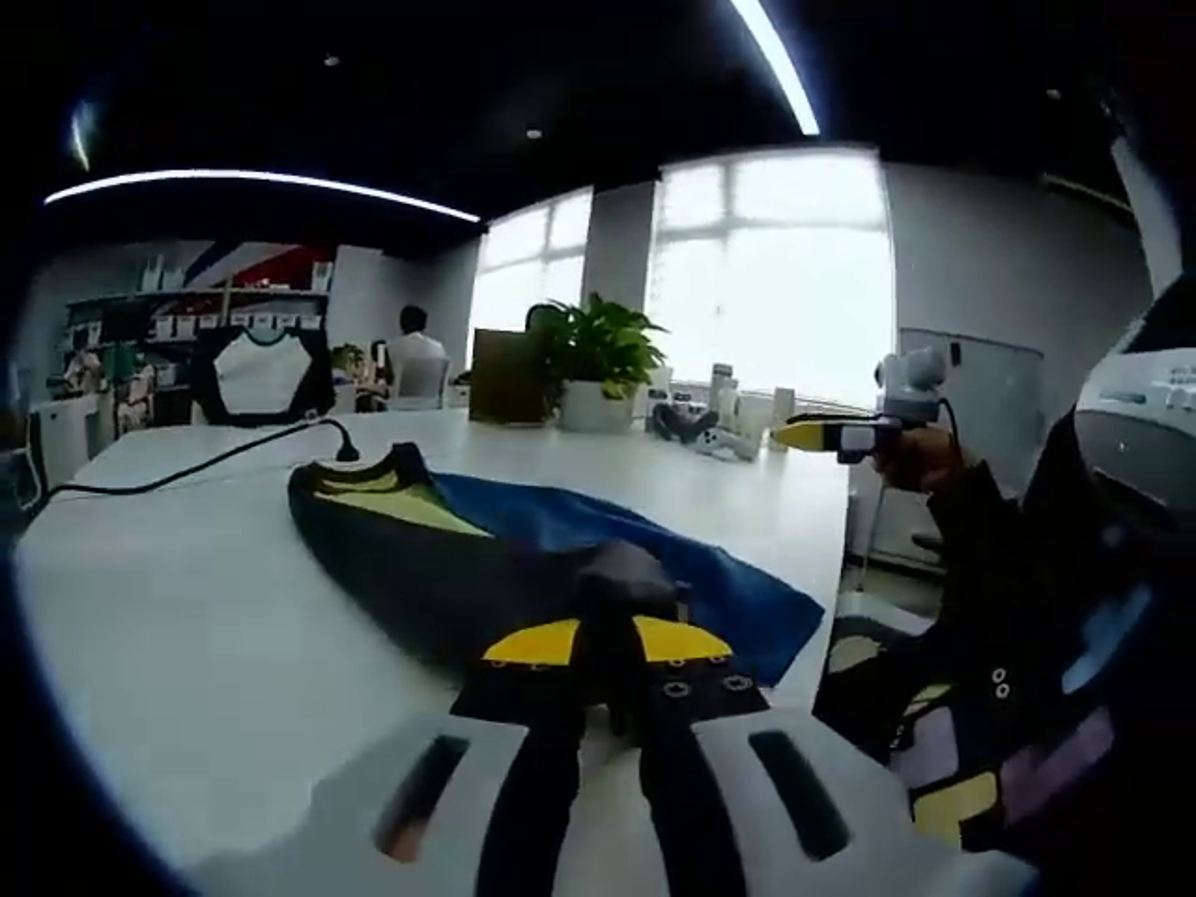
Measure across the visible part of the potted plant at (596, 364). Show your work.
Real size ≈ 31.3 cm
Endpoints: (545, 377), (658, 350)
Size in the image = √((658 - 545)² + (377 - 350)²) = 116 px
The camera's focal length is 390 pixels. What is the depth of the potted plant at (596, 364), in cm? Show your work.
Depth = focal length · real size / size in the image = 390 · 31.3 / 116 = 105.2 cm
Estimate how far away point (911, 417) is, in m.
0.301
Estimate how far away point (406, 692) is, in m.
0.131
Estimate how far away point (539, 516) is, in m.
0.355
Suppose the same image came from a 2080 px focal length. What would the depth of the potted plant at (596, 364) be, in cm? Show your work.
Depth = focal length · real size / size in the image = 2080 · 31.3 / 116 = 561.2 cm
